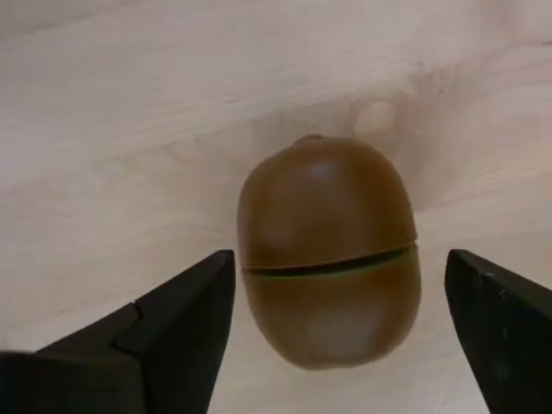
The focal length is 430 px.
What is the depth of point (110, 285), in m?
0.149
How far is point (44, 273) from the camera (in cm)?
14.8
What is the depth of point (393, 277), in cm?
10.7
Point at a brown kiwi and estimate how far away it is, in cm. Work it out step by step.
Position in the image: (327, 212)
Edge pixels: (318, 136), (338, 367)
Size in pixels = sqrt((338 - 318)^2 + (367 - 136)^2) = 232 px
True size: about 6.1 cm
Distance from the camera = focal length * true size / size in pixels = 430 * 6.1 / 232 = 11.3 cm
